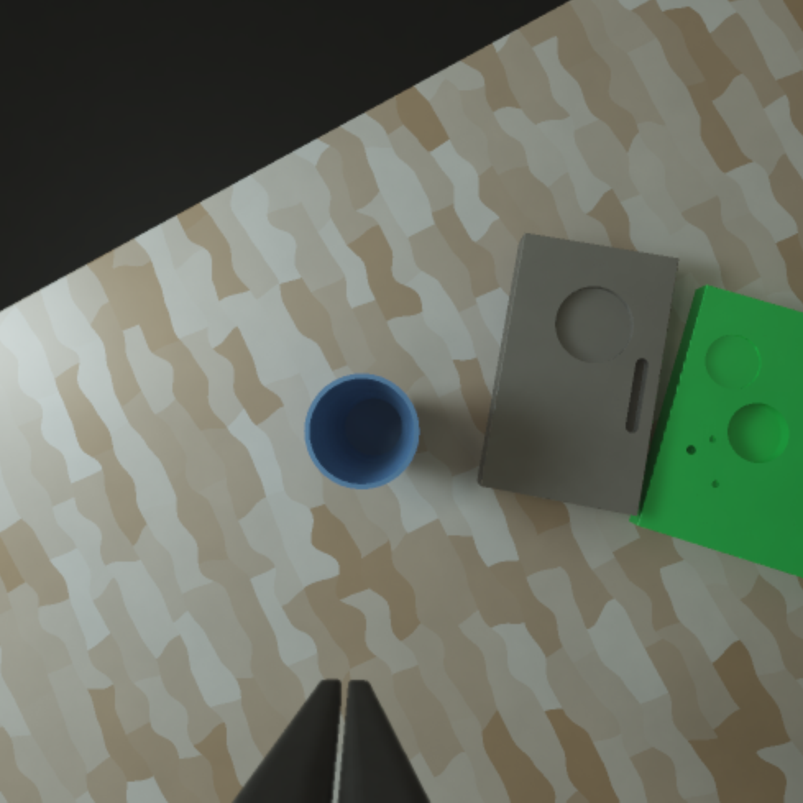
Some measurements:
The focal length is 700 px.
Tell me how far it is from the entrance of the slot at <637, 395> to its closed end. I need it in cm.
1.0
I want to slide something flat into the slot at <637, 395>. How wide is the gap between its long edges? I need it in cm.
0.9
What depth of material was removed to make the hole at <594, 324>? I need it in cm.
0.7
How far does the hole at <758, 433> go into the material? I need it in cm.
1.1
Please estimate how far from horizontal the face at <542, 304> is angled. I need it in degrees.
0
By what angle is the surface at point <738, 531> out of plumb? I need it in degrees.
90
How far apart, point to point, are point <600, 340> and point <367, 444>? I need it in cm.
18.3
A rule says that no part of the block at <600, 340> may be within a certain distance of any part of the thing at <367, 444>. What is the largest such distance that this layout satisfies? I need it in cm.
5.5
